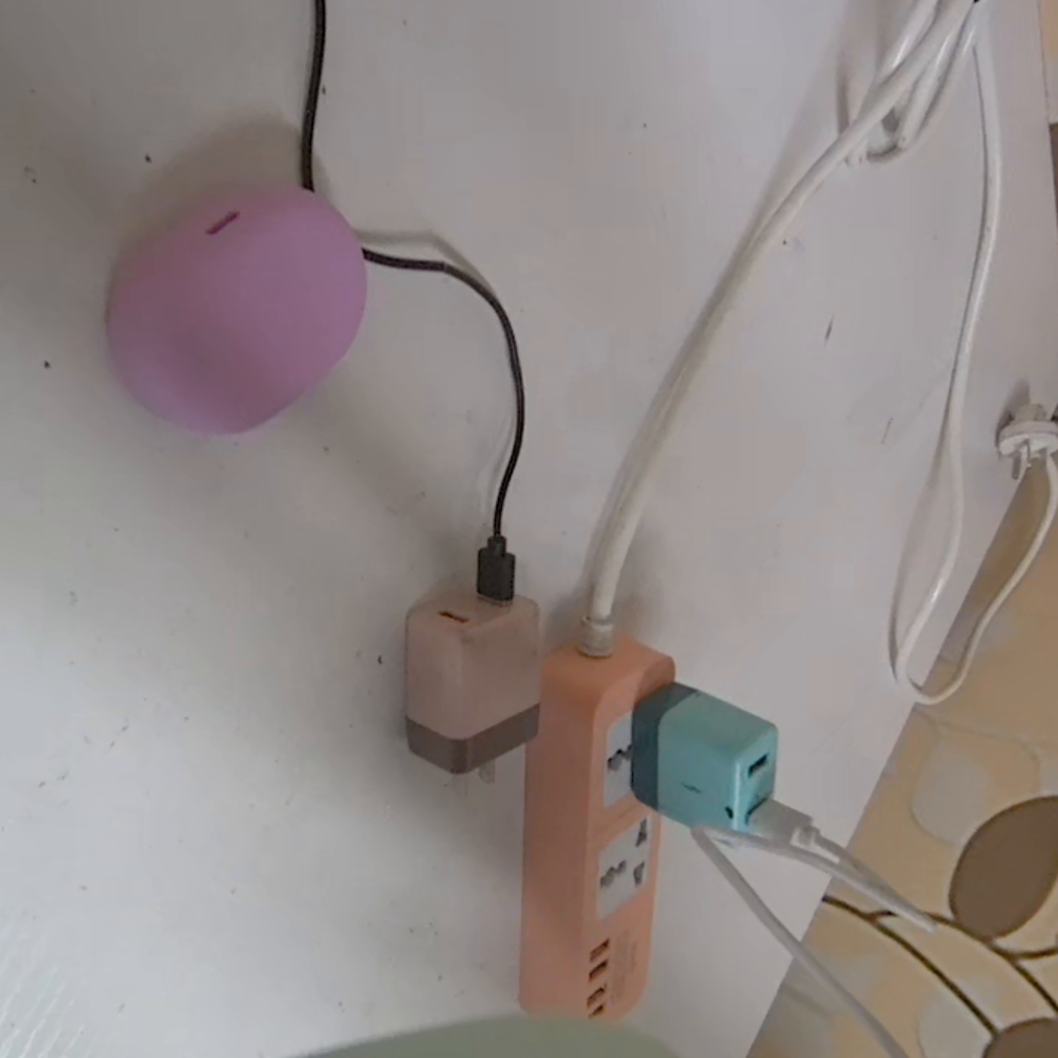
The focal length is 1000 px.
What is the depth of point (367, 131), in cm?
25.0
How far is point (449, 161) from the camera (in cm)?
27.0
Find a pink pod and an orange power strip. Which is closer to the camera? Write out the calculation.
Pink pod: at (240, 295), depth ≈ 20.8 cm
Orange power strip: at (589, 829), depth ≈ 36.2 cm
Comparison: 20.8 < 36.2
Closer: pink pod
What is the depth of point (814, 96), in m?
0.383
